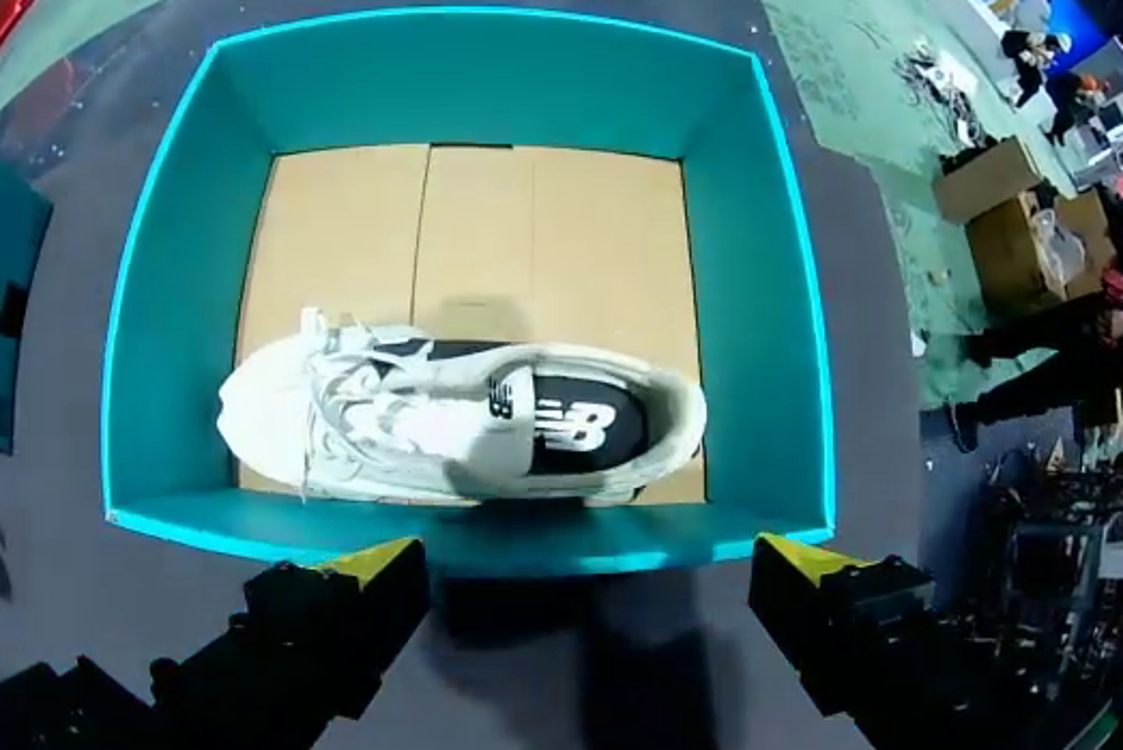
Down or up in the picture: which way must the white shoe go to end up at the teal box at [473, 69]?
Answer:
up
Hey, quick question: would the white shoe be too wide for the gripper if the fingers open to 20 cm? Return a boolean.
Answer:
false
